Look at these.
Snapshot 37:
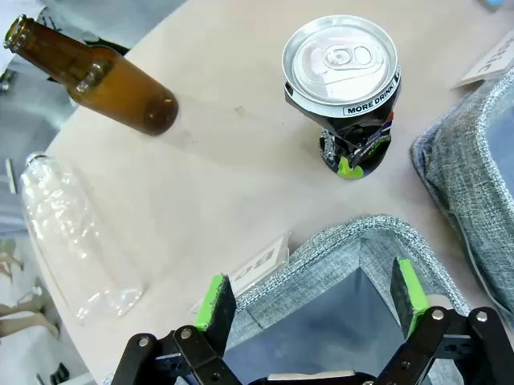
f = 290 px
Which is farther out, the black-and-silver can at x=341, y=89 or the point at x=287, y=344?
point at x=287, y=344

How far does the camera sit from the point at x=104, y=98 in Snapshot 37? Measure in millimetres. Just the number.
209

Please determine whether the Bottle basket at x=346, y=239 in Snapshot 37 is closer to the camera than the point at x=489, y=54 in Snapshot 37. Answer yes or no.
yes

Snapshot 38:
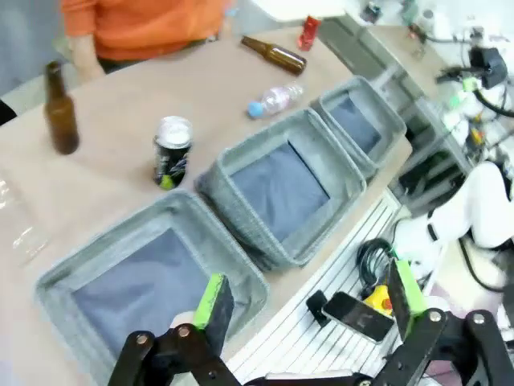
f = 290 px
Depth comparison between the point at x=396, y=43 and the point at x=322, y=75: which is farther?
point at x=396, y=43

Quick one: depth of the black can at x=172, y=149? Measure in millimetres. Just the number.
395

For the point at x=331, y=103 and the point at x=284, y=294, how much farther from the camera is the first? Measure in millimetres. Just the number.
251

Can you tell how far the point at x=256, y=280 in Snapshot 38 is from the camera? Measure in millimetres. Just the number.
428

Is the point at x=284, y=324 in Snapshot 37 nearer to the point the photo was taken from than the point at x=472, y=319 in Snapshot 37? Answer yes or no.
no

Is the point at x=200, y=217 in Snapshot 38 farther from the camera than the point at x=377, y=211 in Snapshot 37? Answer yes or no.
yes

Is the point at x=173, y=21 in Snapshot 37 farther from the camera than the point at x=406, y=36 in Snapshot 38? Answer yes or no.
no

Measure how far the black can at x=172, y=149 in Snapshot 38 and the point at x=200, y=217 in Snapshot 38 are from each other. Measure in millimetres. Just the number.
111

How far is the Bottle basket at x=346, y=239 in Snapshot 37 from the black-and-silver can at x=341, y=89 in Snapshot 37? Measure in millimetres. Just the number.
86

